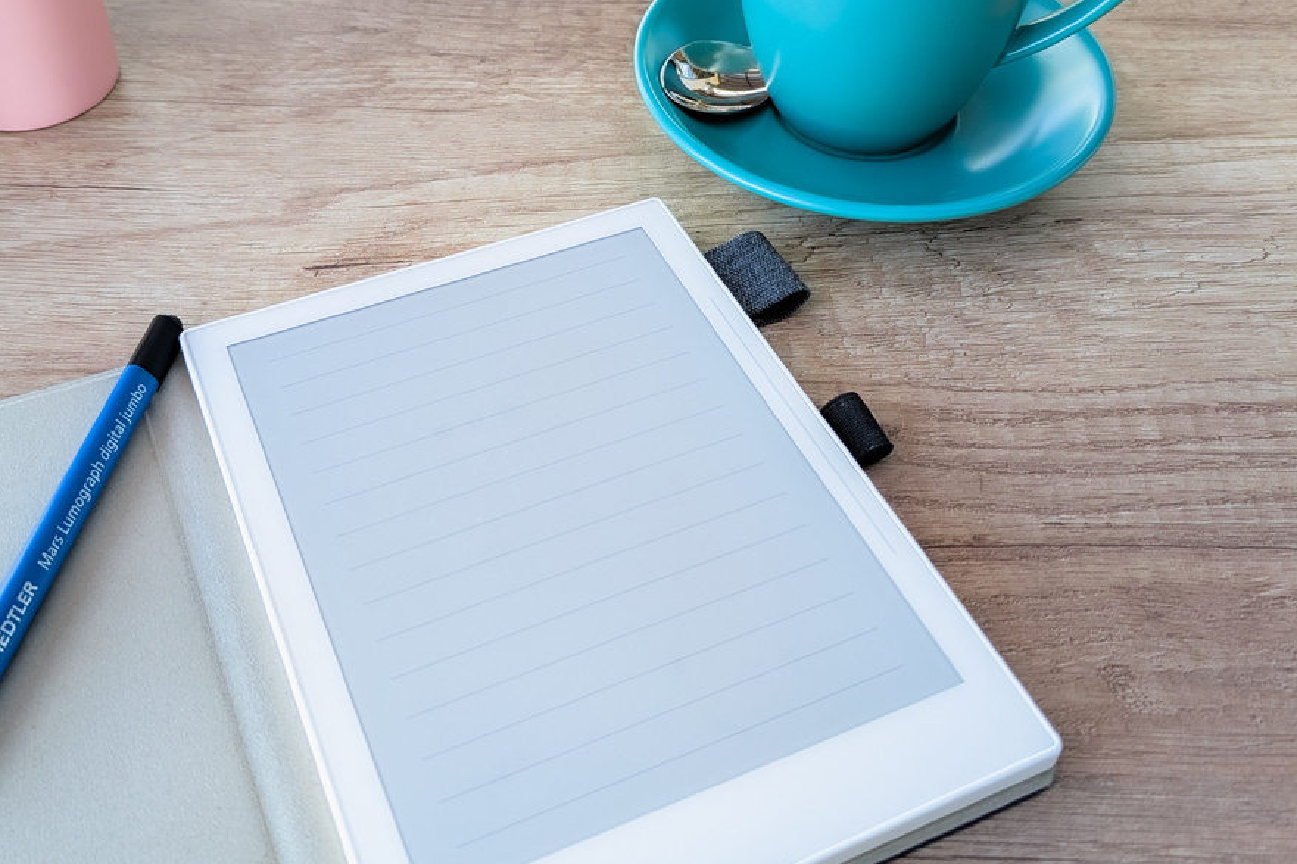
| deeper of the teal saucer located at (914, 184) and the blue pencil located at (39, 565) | The teal saucer |
